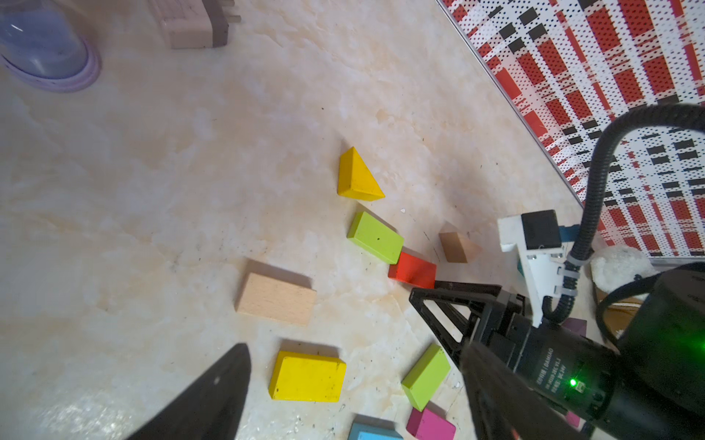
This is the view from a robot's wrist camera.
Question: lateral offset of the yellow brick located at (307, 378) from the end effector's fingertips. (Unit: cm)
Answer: left by 4

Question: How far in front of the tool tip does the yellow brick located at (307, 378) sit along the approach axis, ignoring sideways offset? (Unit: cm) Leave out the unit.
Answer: 7

